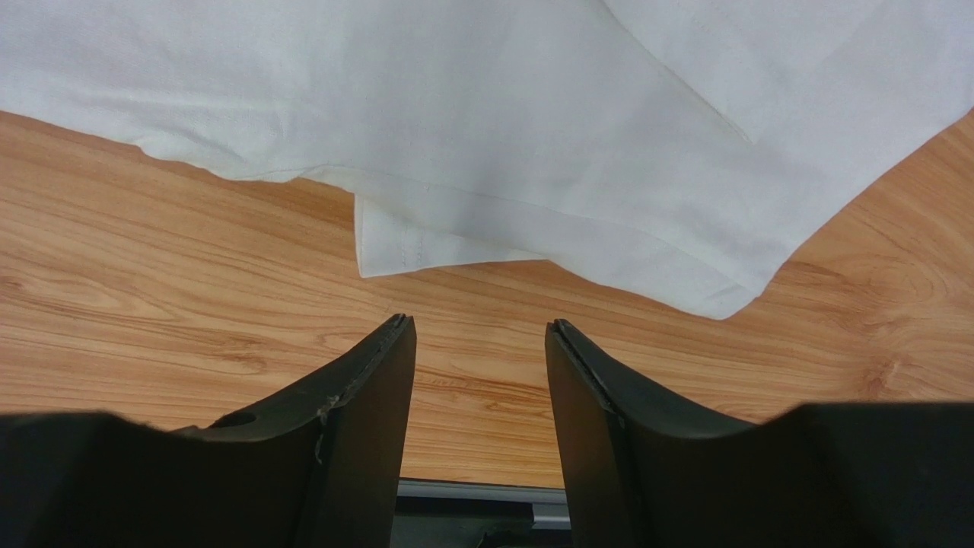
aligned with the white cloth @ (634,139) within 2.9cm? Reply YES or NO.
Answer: NO
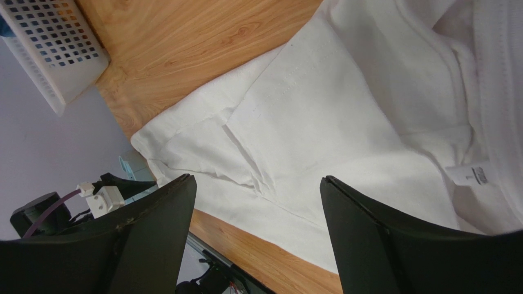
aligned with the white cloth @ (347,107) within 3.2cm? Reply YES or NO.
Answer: NO
